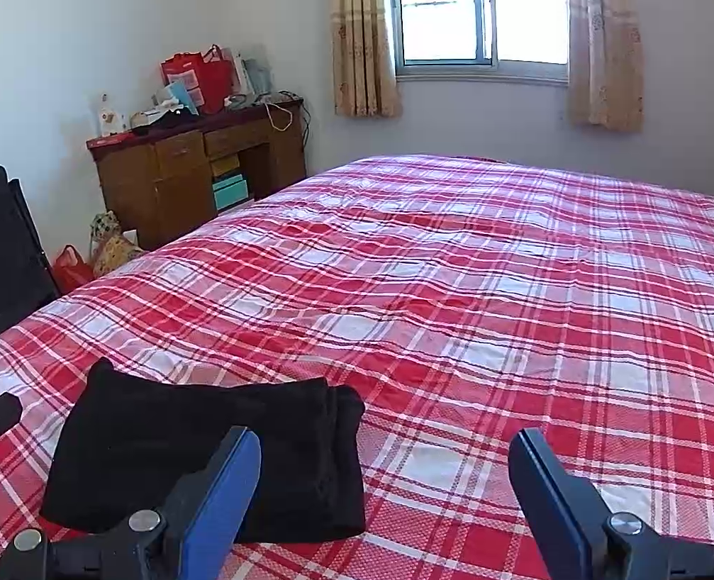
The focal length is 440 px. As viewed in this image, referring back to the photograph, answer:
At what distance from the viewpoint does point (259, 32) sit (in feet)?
8.027

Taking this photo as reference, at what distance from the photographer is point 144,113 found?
73.84 inches

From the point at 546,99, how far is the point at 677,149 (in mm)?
712

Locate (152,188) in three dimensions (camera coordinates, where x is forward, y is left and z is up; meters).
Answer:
(1.811, 0.944, 0.472)

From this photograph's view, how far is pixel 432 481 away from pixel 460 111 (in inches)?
86.36

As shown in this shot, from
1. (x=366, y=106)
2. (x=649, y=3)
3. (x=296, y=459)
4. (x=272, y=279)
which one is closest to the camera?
(x=296, y=459)

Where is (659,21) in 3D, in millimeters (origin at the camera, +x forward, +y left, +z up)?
(1394, -1395, 1313)

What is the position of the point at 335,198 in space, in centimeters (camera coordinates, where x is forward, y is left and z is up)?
(105.1, 5.3, 22.5)

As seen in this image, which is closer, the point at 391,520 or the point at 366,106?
the point at 391,520

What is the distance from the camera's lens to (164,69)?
2.130 metres

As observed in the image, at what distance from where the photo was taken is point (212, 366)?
47.1 centimetres

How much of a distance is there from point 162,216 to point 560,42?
83.77 inches

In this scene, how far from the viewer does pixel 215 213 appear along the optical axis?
82.74 inches

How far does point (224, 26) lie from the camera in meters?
2.458

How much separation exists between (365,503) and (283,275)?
0.427 m

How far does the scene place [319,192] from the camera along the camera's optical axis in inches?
44.16

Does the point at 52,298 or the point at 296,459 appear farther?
the point at 52,298

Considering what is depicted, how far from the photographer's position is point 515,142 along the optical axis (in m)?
2.068

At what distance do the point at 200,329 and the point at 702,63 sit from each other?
7.553 feet

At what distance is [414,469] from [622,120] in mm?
2002

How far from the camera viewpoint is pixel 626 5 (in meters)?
1.394

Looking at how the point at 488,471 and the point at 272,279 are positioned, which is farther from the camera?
the point at 272,279

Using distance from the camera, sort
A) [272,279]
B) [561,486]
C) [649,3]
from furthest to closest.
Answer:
[649,3]
[272,279]
[561,486]
